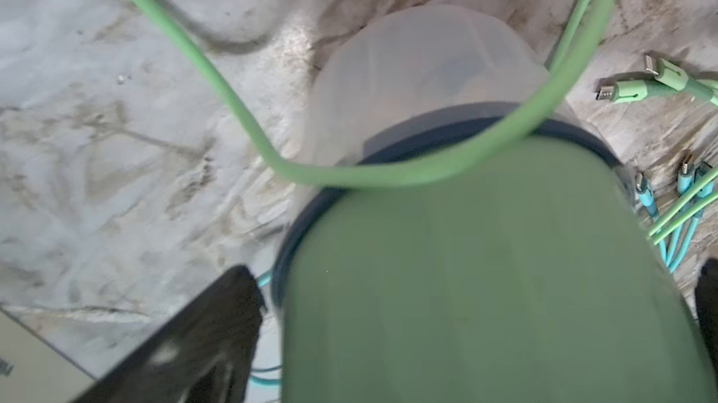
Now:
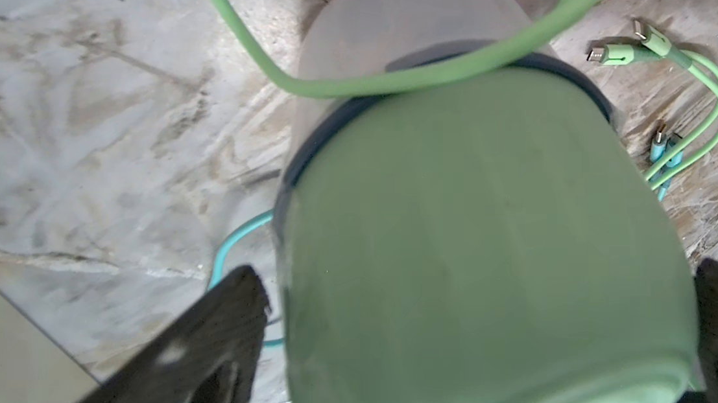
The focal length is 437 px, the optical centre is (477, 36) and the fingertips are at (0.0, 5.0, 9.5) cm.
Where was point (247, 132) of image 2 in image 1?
[254, 191]
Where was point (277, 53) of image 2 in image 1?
[273, 118]
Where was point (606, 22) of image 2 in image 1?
[613, 59]
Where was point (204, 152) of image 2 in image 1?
[215, 212]
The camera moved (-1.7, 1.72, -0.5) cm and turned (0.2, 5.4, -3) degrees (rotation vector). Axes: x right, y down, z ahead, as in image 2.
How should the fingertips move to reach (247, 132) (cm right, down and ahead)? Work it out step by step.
Match in image 1: (254, 191)
Lens distortion: small
With the camera's turn undone = (254, 191) rotated by (-0.2, -5.4, 3) degrees = (190, 188)
Shift in x = 190 - 247 = -57 px
Pixels from centre = 190 - 477 = -287 px
Depth = (focal length * move right - pixels from centre * move ahead) / shift = (437 * (-1.7) - (-287) * (-0.5)) / (-57) = (-742.9 - 143.5) / (-57) = -886.4 / (-57) = 15.6 cm
Right of the camera ≈ -8.2 cm
Down from the camera ≈ 3.2 cm
From the fingertips = (right, down, depth) - fingertips = (-8.2, 3.2, 15.6) - (0.0, 5.0, 9.5) = (-8.2, -1.8, 6.1) cm
Between the fingers? no
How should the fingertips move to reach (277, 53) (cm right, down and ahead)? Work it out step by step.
Match in image 1: (273, 118)
Lens distortion: small
With the camera's turn undone = (273, 118) rotated by (-0.2, -5.4, 3) degrees = (216, 111)
Shift in x = 216 - 277 = -61 px
Pixels from centre = 216 - 477 = -261 px
Depth = (focal length * move right - pixels from centre * move ahead) / shift = (437 * (-1.7) - (-261) * (-0.5)) / (-61) = (-742.9 - 130.5) / (-61) = -873.4 / (-61) = 14.3 cm
Right of the camera = (x - centre x) * depth / focal length = (277 - 477) * 14.3 / 437 = -6.5 cm
Down from the camera = (y - centre y) * depth / focal length = (53 - 36) * 14.3 / 437 = 0.6 cm
From the fingertips = (right, down, depth) - fingertips = (-6.5, 0.6, 14.3) - (0.0, 5.0, 9.5) = (-6.5, -4.4, 4.8) cm
Between the fingers? no
